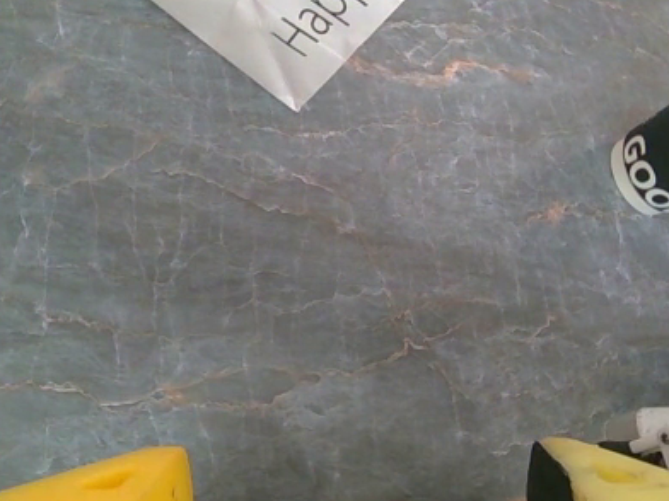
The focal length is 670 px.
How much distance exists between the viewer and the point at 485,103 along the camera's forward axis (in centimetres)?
42.7

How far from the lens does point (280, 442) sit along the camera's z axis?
0.297 m

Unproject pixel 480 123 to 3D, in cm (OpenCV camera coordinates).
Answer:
(9.2, -8.0, 42.0)

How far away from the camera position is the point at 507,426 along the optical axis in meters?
0.360

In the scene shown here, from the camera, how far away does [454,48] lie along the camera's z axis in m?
0.429

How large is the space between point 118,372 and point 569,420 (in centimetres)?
25.2

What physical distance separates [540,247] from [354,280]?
0.140m

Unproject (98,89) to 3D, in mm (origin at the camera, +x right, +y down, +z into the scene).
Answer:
(-107, -73, 302)

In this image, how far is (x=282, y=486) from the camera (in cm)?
29.1

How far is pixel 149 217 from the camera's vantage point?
0.974 ft

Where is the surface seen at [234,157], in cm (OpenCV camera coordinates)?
(-4.8, -4.5, 32.7)

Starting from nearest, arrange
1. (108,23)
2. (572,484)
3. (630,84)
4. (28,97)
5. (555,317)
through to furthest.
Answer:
(572,484) < (28,97) < (108,23) < (555,317) < (630,84)

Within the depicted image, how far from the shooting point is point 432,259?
369 millimetres

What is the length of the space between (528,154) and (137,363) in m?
0.282

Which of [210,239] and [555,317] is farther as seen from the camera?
[555,317]

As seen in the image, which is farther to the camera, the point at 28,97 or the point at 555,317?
the point at 555,317

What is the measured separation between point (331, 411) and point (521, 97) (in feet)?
0.840

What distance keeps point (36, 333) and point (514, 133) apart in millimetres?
308

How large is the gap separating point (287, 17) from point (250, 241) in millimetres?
103

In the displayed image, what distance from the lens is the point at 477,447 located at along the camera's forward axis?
0.347m

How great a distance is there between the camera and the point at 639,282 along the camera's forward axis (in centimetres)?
45.1

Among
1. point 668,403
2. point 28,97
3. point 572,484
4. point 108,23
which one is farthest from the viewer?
point 668,403

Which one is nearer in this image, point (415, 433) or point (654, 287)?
point (415, 433)
